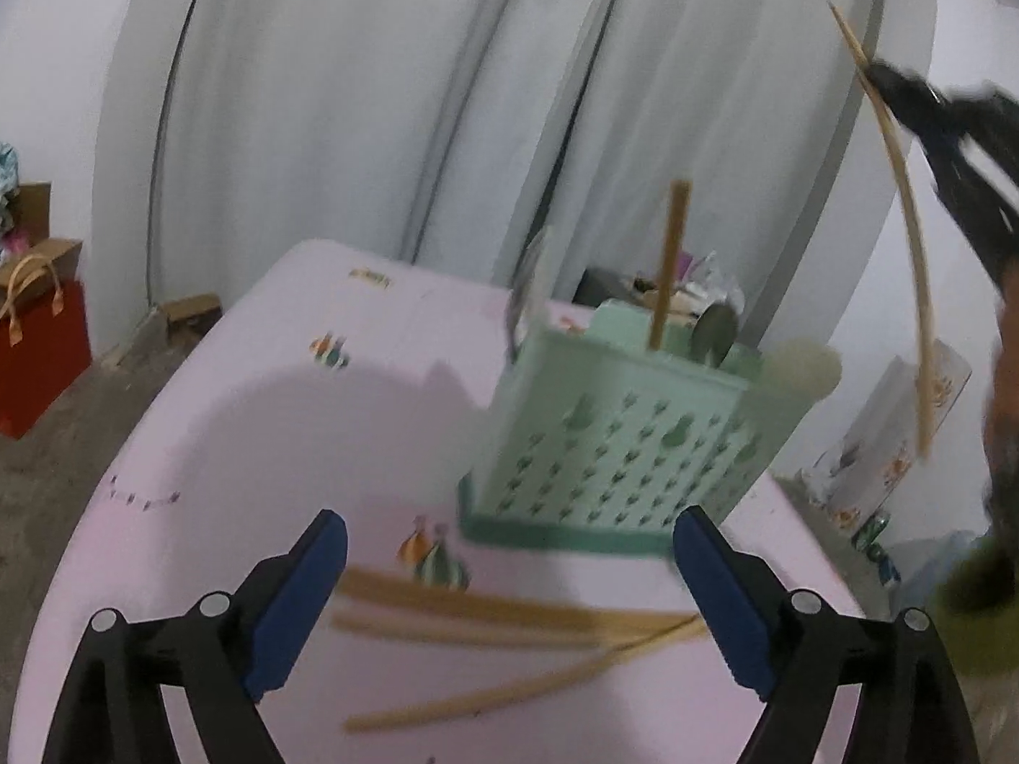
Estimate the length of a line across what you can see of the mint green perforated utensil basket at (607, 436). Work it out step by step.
Real span ≈ 14.7 cm
Opposite edges: (596, 551), (679, 326)
Span in the image = √((679 − 596)² + (551 − 326)²) = 240 px
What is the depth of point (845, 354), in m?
1.165
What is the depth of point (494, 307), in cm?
56.9
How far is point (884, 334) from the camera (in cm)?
114.7
